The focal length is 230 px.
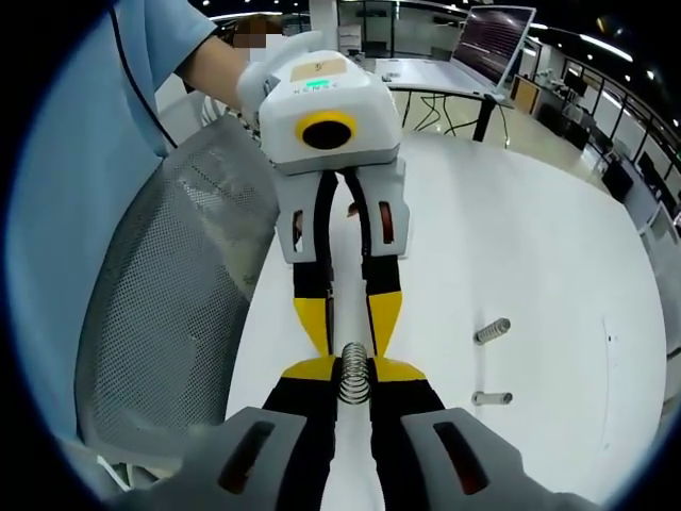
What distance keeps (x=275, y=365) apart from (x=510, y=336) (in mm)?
272

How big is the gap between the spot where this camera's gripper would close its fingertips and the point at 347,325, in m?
0.109

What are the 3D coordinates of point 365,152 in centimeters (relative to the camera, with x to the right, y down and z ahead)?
(0.9, -5.9, 11.4)

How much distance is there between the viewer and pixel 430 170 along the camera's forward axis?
0.366 metres

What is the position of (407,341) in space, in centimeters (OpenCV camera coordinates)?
(6.0, 8.5, 22.1)

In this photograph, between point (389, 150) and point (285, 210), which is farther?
point (285, 210)

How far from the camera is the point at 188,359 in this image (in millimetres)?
194

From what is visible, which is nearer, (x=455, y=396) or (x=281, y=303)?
(x=455, y=396)

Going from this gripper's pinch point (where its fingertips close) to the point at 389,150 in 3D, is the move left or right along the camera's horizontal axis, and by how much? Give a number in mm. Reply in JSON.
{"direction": "right", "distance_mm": 18}

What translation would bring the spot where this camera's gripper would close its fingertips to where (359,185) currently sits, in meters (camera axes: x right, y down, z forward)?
(0.002, -0.109, 0.012)

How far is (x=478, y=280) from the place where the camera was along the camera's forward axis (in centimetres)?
25.1

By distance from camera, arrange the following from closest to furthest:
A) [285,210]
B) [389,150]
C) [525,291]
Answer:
[389,150] < [285,210] < [525,291]

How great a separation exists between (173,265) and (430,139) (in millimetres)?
523

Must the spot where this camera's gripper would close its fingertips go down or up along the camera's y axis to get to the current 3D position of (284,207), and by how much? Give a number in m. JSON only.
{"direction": "up", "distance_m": 0.096}

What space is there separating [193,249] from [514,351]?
0.402 m

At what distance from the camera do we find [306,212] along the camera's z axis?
138 millimetres

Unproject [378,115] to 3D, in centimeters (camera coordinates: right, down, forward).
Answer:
(1.2, -6.3, 8.4)

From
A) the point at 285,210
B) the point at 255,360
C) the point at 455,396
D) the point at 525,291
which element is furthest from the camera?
the point at 525,291

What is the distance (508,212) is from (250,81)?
15.53 inches

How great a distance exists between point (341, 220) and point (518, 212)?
1.020 feet

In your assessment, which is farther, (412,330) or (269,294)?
(269,294)

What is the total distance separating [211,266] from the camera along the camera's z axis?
24.7 cm

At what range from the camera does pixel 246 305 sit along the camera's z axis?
0.289 meters

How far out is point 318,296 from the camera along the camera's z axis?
136 mm

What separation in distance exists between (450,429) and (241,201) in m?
0.324

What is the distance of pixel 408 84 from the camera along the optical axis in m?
0.314

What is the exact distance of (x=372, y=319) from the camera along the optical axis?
13.6cm
